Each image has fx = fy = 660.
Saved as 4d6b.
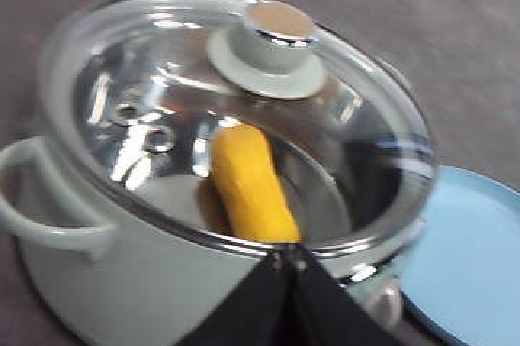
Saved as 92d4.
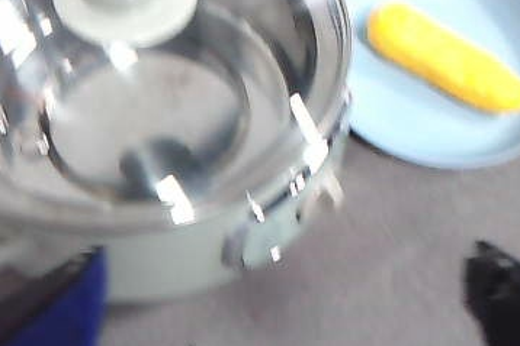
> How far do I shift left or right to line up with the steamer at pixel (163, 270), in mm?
Left 66 mm.
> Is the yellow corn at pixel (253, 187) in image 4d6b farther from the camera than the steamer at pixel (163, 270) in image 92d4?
Yes.
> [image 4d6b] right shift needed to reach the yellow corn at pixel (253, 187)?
No.
